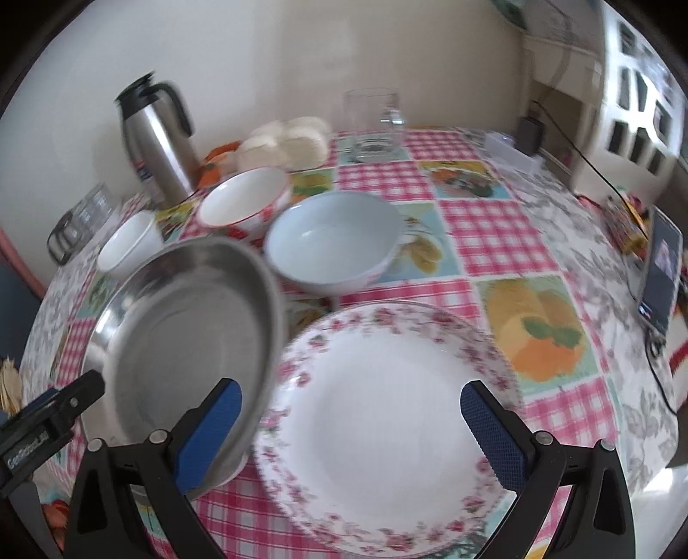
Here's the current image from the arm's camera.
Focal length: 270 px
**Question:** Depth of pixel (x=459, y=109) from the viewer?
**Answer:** 0.456 metres or so.

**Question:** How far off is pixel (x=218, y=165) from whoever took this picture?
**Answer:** 0.382 metres, roughly.

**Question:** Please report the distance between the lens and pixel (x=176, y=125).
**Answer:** About 0.324 metres.

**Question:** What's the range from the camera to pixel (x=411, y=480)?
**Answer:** 0.147 metres.

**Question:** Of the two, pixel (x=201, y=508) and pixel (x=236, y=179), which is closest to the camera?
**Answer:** It's pixel (x=201, y=508).

